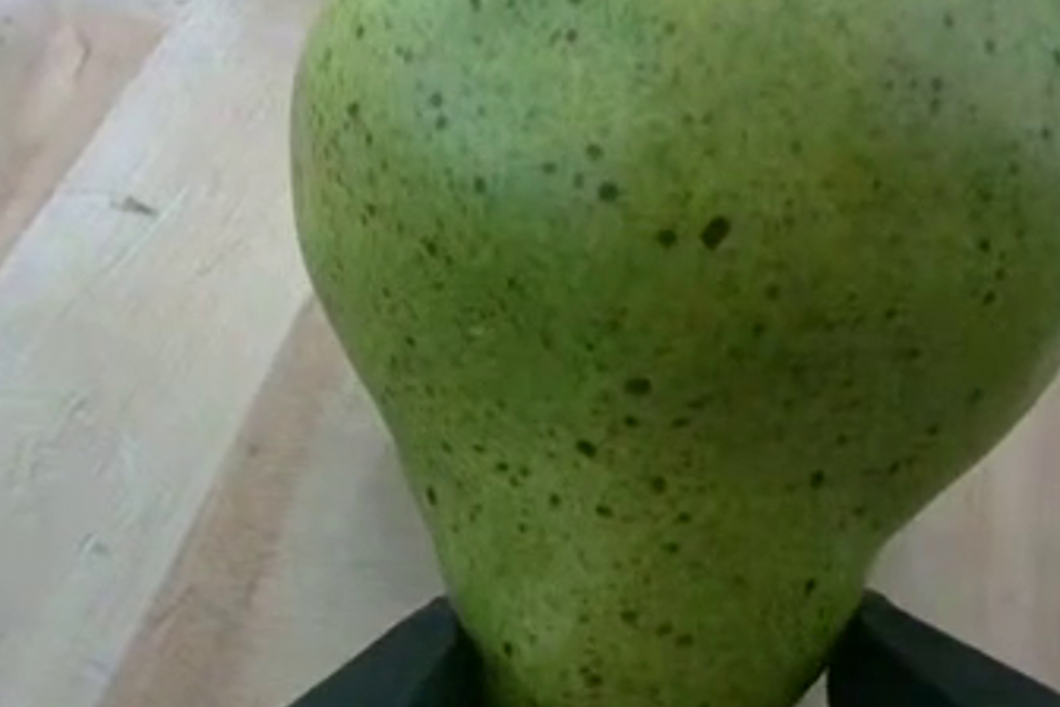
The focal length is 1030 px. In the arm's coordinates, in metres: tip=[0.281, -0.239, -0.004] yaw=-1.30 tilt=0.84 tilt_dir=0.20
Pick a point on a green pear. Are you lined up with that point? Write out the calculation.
Green pear: at (701, 140)
Where the gripper would land if lowered straight down: (661, 633)
Gap right in the picture ~ -0.006 m (measured in the arm's xy plane; from this camera angle, the point appears right of the landing spot)
Gap up in the picture ~ 0.016 m
Picture right, in the arm's axes = (cos(yaw), sin(yaw)) = (cos(-1.30), sin(-1.30)) = (0.267, -0.964)
Picture up, in the arm's axes = (-sin(yaw), cos(yaw)) = (0.964, 0.267)
Move = gap right * picture right + gap up * picture up = -0.006 * (0.267, -0.964) + 0.016 * (0.964, 0.267) = (0.014, 0.010) m
New position = tip + move = (0.281, -0.239) + (0.014, 0.010) = (0.295, -0.229) m
Length of the move = sqrt(0.014**2 + 0.010**2) = 0.017 m
Lined up (within 0.02 m)? 0.017 < 0.02, so yes
